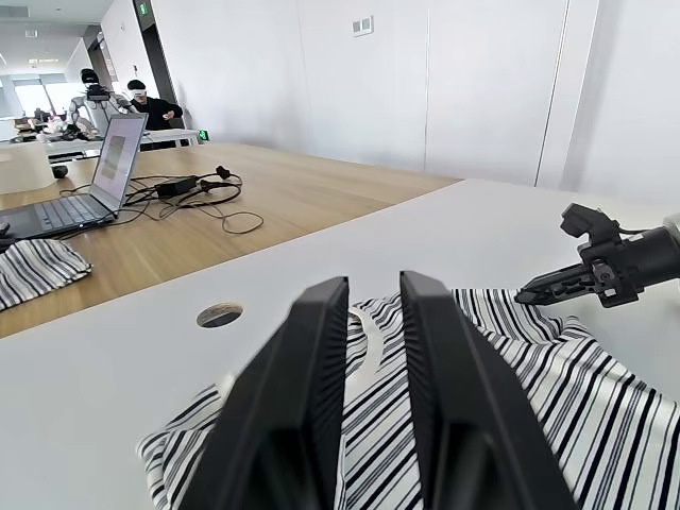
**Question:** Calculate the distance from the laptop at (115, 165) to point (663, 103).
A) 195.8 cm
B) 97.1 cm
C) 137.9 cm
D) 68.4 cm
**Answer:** C)

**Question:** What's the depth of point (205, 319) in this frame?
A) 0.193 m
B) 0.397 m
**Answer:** B)

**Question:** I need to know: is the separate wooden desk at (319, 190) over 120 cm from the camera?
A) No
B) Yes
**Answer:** A)

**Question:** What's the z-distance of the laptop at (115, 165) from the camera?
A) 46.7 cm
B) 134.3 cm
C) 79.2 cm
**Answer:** C)

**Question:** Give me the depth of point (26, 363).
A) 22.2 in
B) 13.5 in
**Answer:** B)

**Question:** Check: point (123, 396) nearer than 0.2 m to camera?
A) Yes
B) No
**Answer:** B)

